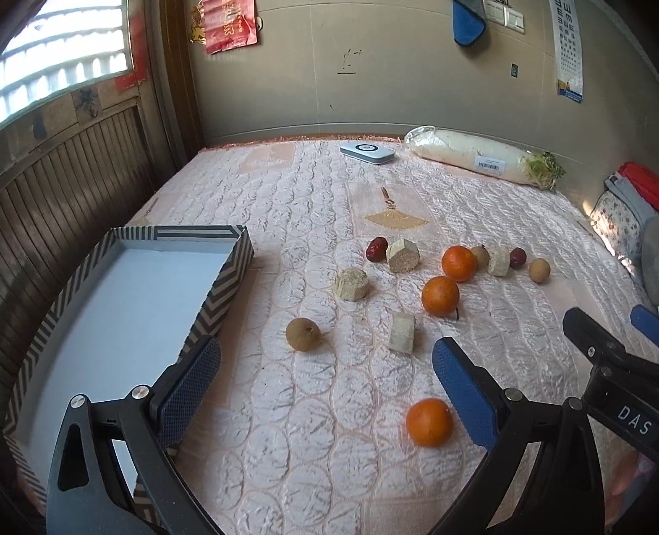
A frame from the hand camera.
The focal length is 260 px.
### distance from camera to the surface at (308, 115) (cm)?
around 67.5 cm

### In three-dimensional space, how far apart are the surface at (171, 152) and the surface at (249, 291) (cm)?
around 64.4 cm

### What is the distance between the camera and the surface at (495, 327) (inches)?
around 7.3 in

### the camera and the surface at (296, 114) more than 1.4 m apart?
nope

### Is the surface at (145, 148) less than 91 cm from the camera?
yep

